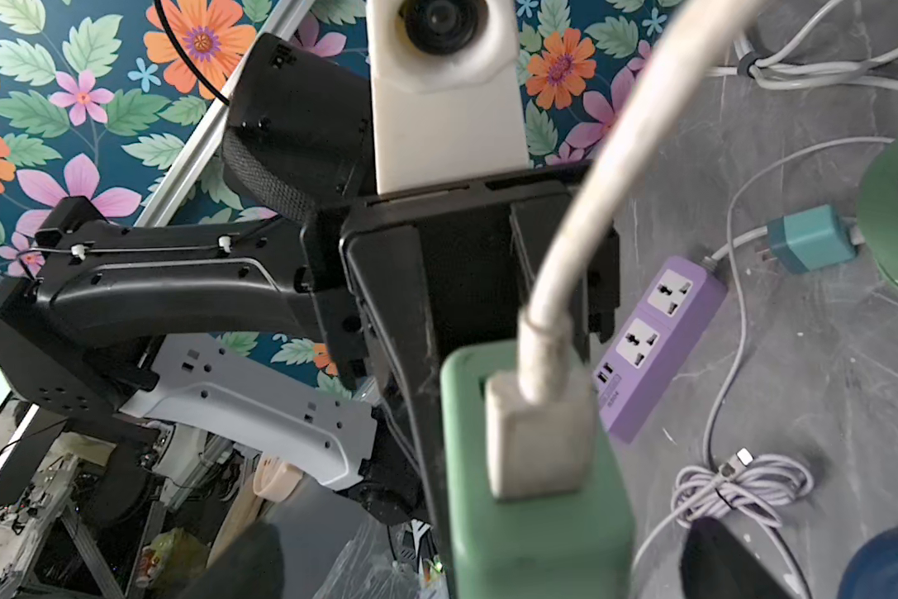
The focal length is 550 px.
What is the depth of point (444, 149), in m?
0.160
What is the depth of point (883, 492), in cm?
32.9
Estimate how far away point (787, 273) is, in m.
0.444
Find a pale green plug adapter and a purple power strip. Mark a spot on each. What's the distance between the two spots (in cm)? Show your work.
Pale green plug adapter: pixel (542, 556), depth ≈ 8.5 cm
Purple power strip: pixel (674, 311), depth ≈ 47.0 cm
Difference across the image ≈ 16.6 cm
Depth difference = 47.0 - 8.5 = 38.5 cm
Straight-line distance = √(difference across the image² + depth difference²) = √(16.6² + 38.5²) = 41.9 cm
